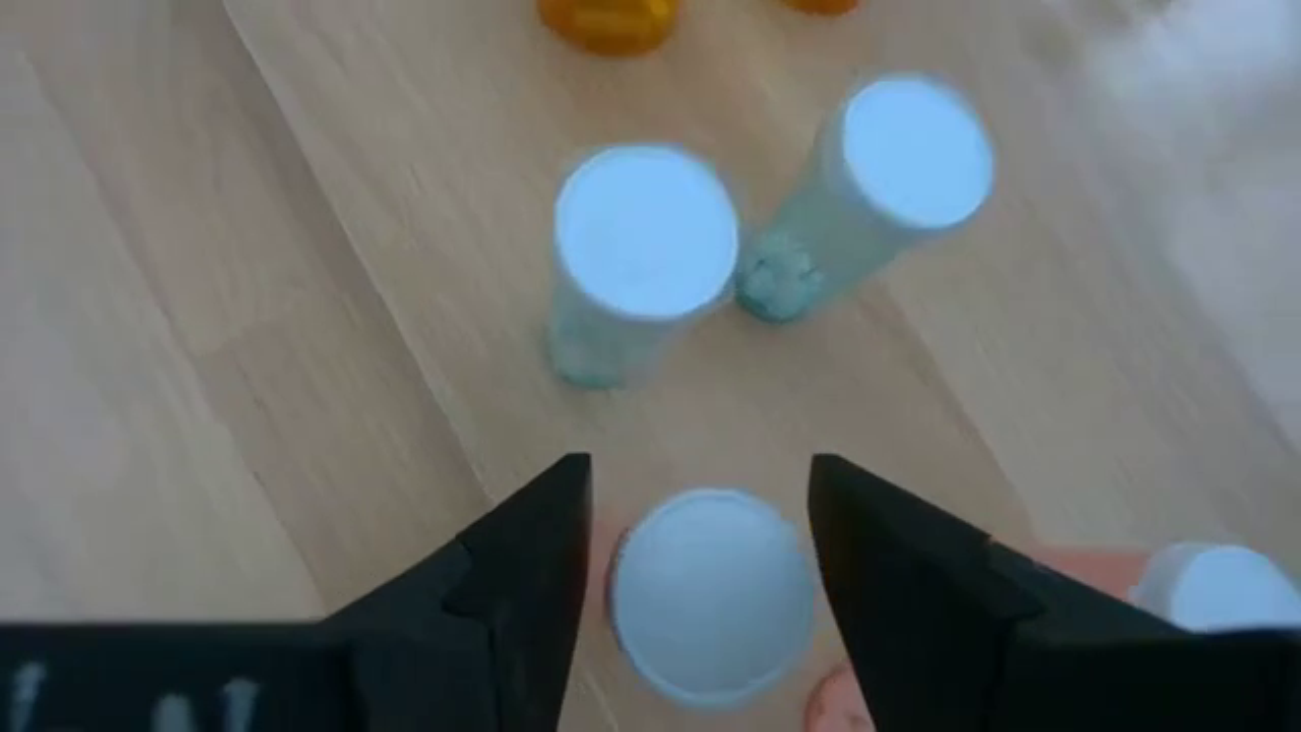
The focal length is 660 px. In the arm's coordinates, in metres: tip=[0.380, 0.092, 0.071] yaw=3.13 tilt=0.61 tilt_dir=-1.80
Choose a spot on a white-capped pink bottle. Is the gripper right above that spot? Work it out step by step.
White-capped pink bottle: pixel (708, 596)
Going straight down, the gripper lands at: (669, 488)
Error right in the picture: about -0.007 m (measured in the arm's xy plane; from this camera angle, the point appears right of the landing spot)
Error up in the picture: about -0.016 m
Picture right, in the arm's axes = (cos(yaw), sin(yaw)) = (cos(3.13), sin(3.13)) = (-1.000, 0.012)
Picture up, in the arm's axes = (-sin(yaw), cos(yaw)) = (-0.012, -1.000)
Move = error right * picture right + error up * picture up = -0.007 * (-1.000, 0.012) + (-0.016) * (-0.012, -1.000) = (0.007, 0.016) m
New position = tip + move = (0.380, 0.092) + (0.007, 0.016) = (0.387, 0.108) m
Length of the move = sqrt(0.007^2 + 0.016^2) = 0.017 m
Lined up (within 0.02 m)? 0.017 < 0.02, so yes
